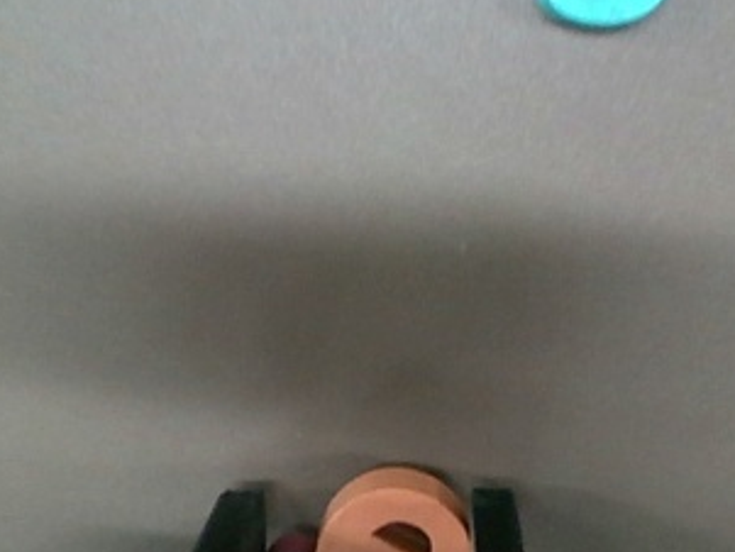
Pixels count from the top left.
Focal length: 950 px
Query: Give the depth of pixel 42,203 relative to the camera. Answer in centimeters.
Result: Pixel 42,203 sits about 15.7 cm away.
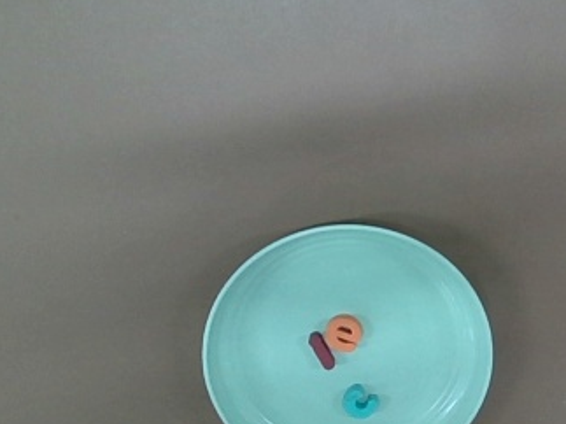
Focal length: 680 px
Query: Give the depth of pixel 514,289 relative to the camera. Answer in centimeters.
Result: Pixel 514,289 sits about 45.8 cm away.
